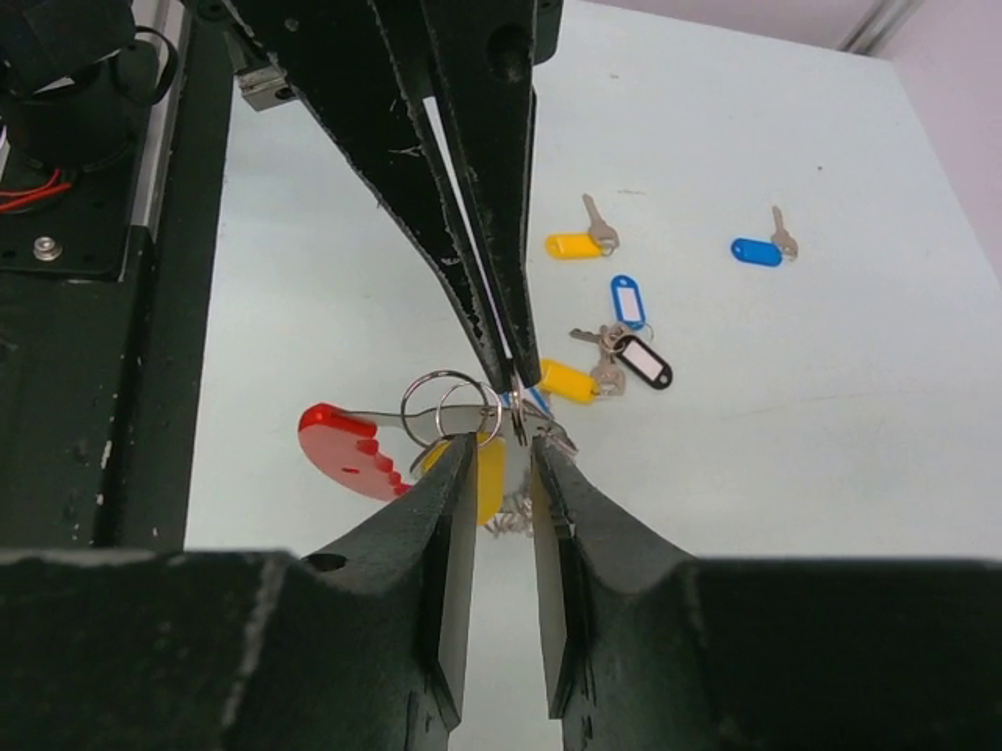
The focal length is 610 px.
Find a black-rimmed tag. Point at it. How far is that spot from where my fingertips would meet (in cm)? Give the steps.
Where the fingertips would meet: pixel (502, 448), depth ≈ 14.9 cm
Black-rimmed tag: pixel (634, 352), depth ≈ 43.4 cm
Forward = object depth - fingertip depth = 43.4 - 14.9 = 28.5 cm
Right of the fingertips ≈ 9.1 cm
Down from the fingertips ≈ -3.6 cm
Straight-line distance = sqrt(forward^2 + right^2 + down^2) = sqrt(28.5^2 + 9.1^2 + (-3.6)^2) = 30.1 cm
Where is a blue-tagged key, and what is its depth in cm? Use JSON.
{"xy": [628, 301], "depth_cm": 45.9}
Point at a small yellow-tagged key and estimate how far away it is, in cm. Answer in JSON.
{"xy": [565, 382], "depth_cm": 41.2}
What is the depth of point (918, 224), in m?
0.59
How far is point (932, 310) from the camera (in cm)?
54.7
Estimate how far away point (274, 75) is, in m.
0.15
